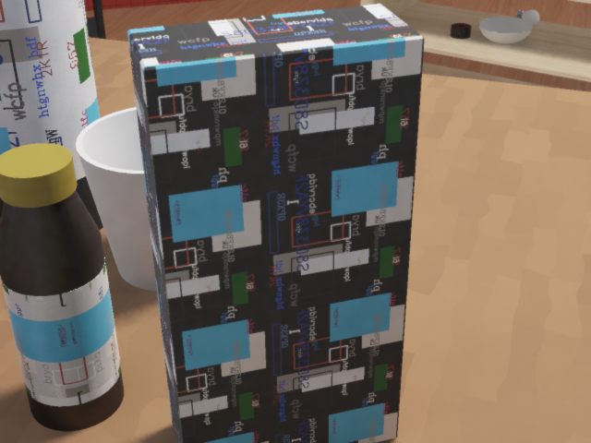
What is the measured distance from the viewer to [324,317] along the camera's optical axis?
335mm

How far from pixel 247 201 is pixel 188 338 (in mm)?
59

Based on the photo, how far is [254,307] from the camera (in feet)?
1.060

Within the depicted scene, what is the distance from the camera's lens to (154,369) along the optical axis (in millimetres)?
423

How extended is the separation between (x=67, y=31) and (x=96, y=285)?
0.172m

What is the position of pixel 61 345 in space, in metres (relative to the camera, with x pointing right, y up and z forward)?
(-0.098, -0.052, 0.363)

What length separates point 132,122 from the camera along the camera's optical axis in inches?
19.49

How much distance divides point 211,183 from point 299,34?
0.189ft

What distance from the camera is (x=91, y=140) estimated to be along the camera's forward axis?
47.4cm

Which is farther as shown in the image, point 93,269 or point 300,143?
point 93,269

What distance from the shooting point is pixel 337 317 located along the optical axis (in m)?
0.337

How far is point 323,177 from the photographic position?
30.3cm

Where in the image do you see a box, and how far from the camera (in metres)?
(281, 219), 0.307 metres

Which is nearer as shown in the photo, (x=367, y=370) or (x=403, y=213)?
(x=403, y=213)

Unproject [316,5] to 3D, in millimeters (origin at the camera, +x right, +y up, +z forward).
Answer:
(76, 784, 3165)

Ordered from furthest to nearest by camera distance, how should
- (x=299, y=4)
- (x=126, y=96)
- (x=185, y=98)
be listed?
(x=299, y=4) > (x=126, y=96) > (x=185, y=98)

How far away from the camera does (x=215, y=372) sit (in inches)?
13.11

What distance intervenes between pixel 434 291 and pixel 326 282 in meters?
0.163
